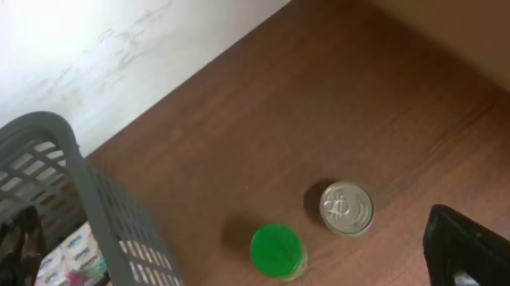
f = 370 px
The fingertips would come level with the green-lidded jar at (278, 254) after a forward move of 269 millimetres.
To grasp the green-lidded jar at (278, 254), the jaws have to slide right.
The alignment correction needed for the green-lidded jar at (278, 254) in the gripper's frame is 53 millimetres right and 317 millimetres down.
